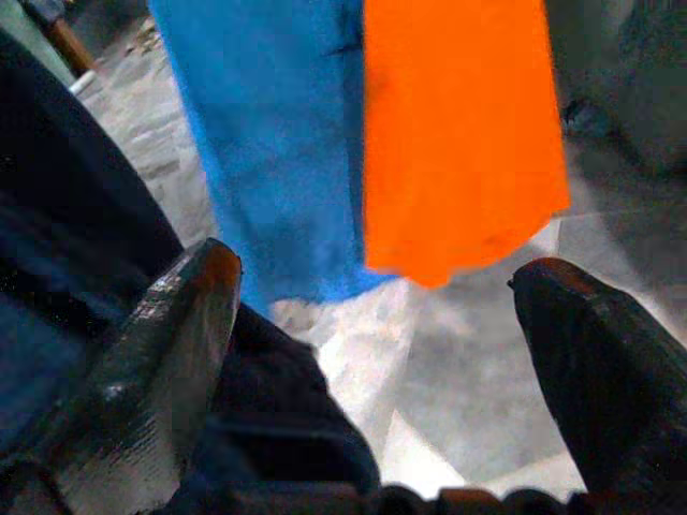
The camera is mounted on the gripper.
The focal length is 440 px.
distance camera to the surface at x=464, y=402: 74.3 centimeters
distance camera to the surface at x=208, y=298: 7.8 centimeters
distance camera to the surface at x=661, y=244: 80.8 centimeters
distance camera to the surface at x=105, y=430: 5.5 centimeters
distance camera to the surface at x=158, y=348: 6.3 centimeters
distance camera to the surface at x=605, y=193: 89.7 centimeters
